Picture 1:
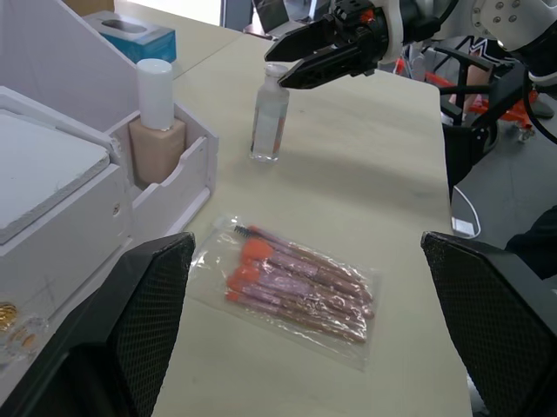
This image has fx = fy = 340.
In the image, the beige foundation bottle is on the left.
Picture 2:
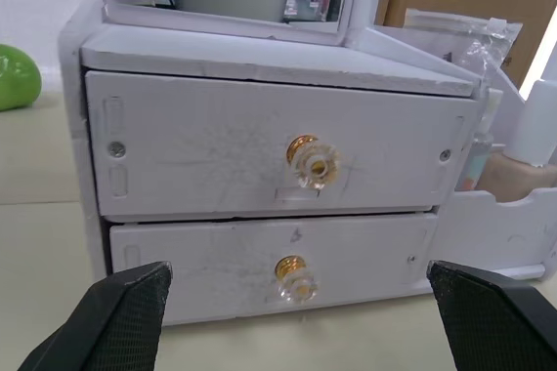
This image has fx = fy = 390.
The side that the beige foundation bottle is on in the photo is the right.
